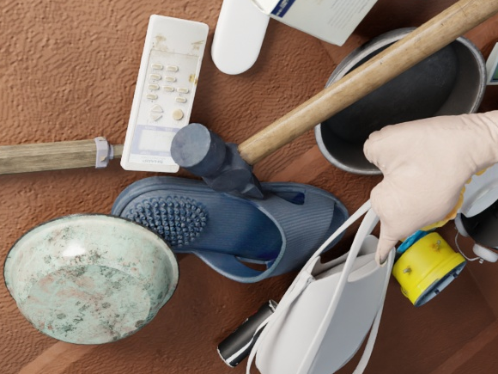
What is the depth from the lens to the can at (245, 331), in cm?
89.7
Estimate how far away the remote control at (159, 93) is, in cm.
68.2
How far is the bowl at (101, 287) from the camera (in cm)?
72.4
